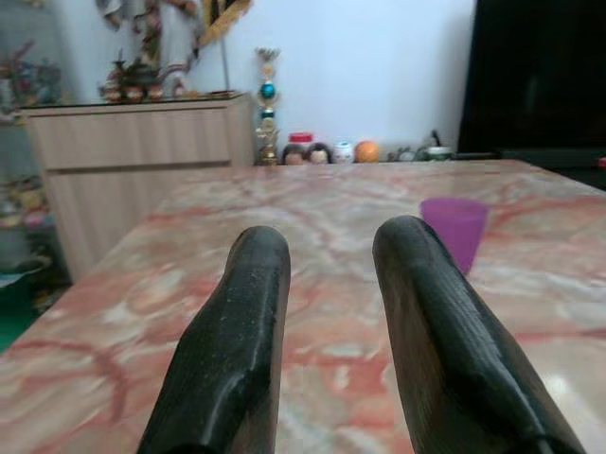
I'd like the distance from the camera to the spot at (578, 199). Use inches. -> approximately 27.6 inches
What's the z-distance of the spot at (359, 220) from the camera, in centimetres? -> approximately 62.5 centimetres
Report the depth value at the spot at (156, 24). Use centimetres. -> approximately 134.4 centimetres
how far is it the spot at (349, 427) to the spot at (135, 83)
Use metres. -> approximately 1.167 metres
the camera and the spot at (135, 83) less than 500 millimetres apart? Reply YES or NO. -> NO
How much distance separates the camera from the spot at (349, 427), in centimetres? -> approximately 26.0 centimetres
